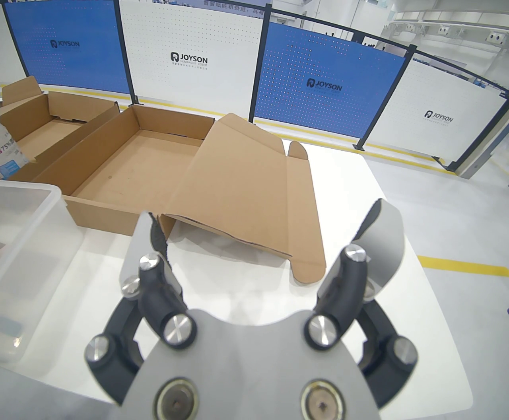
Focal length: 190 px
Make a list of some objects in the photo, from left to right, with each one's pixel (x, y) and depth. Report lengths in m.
1. white partition panel: [197, 58]; 1.993 m
2. open cardboard box: [230, 177]; 0.354 m
3. blue partition panel: [309, 79]; 2.044 m
4. white partition panel: [431, 111]; 2.080 m

